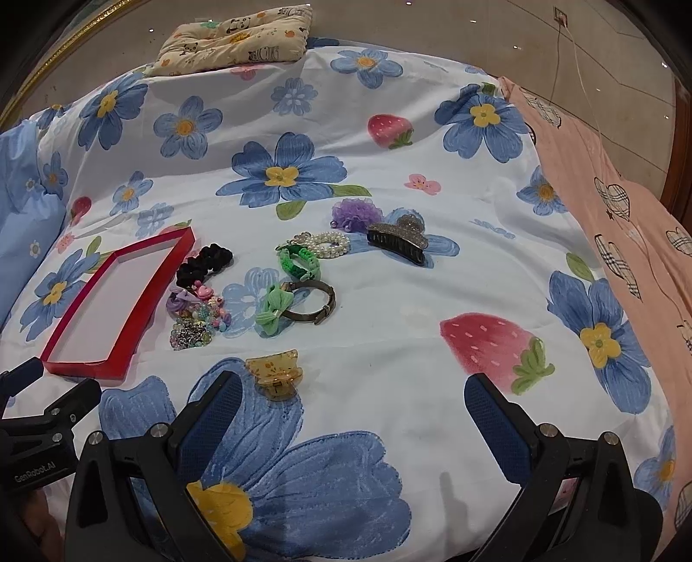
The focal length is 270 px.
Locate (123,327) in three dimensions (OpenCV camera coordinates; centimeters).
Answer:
(-24.8, 3.4, 21.0)

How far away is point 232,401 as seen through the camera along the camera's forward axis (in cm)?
9.6

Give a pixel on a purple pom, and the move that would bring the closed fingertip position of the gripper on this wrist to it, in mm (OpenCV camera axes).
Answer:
(356, 213), offset (6, -160, 254)

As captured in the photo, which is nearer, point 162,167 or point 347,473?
point 347,473

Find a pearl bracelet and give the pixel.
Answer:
(330, 241)

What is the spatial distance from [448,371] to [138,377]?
0.293 meters

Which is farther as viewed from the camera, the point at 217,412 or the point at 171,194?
the point at 171,194

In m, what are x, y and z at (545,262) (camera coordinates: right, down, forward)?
(0.321, -0.057, 0.354)

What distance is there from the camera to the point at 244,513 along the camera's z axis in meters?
0.121

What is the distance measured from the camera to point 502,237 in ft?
1.273

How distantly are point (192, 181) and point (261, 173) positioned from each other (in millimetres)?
180

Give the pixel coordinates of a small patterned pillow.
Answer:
(235,39)

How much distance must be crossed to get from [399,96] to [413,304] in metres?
0.564

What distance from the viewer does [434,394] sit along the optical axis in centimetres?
19.5

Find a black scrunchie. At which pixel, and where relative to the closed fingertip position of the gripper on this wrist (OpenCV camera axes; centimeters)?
(205, 261), offset (-19.4, -8.3, 18.4)

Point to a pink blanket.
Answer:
[618, 207]

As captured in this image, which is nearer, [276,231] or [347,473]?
[347,473]

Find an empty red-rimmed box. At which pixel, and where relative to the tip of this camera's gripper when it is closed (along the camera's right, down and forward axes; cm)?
(143, 298), offset (-25.5, -3.5, 12.3)

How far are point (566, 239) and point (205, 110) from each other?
2.713ft

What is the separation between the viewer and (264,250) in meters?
0.353

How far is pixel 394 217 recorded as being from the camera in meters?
0.423

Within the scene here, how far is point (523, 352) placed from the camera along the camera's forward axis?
8.73 inches

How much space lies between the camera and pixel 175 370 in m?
0.197
